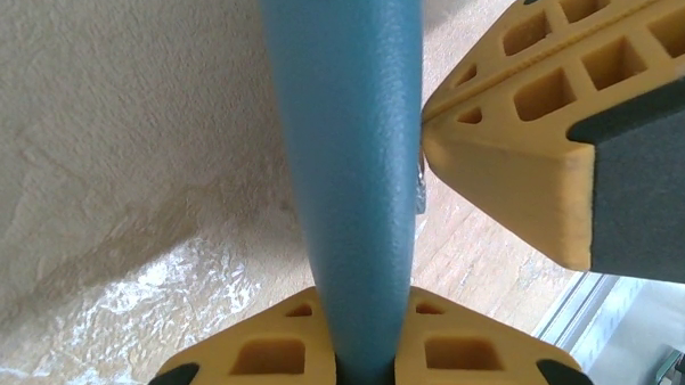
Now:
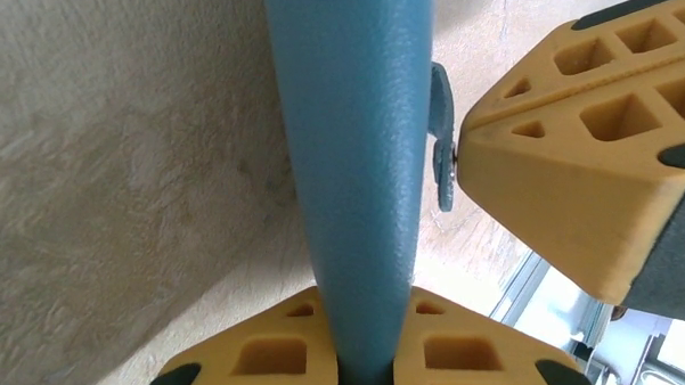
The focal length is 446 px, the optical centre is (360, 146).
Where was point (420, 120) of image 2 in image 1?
moved
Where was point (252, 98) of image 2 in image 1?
[282, 154]
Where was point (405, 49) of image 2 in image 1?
moved
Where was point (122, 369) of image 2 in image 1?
hidden
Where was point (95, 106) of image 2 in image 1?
[164, 191]
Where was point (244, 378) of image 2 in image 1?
on the gripper
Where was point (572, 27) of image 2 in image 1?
moved
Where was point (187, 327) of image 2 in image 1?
hidden
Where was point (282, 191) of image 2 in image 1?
hidden
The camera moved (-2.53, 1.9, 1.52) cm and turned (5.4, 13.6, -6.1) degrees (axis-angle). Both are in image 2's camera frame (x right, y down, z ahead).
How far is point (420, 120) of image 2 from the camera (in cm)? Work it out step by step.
Same point in image 1: it moved, so can't triangulate
Estimated depth: about 5.4 cm
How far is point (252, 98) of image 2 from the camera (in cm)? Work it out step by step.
Same point in image 1: (282, 154)
Lens distortion: small
With the camera's turn undone = (282, 154) rotated by (-5.4, -13.6, 6.1) degrees = (162, 184)
Disparity in x = 162 - 252 = -90 px
Pixels from centre = 162 - 360 = -198 px
Depth = (focal length * move right - pixels from centre * move ahead) / disparity = (446 * (-2.53) - (-198) * 1.52) / (-90) = (-1128.38 - (-300.96)) / (-90) = -827.42 / (-90) = 9.2 cm
